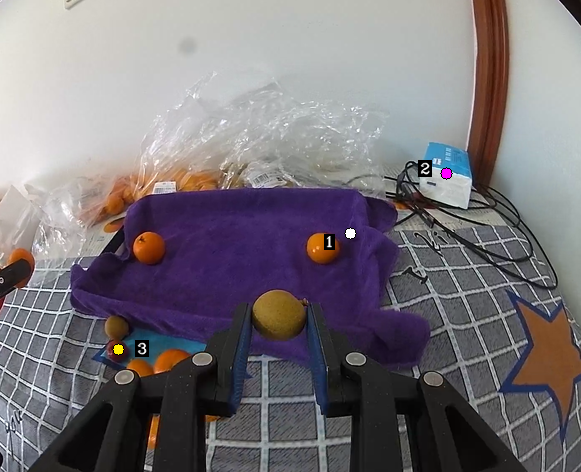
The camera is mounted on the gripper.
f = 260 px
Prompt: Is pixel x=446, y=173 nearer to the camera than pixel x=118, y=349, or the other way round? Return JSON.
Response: {"estimate": "pixel x=118, y=349"}

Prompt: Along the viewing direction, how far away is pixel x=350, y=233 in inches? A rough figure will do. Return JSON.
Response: {"estimate_in": 12}

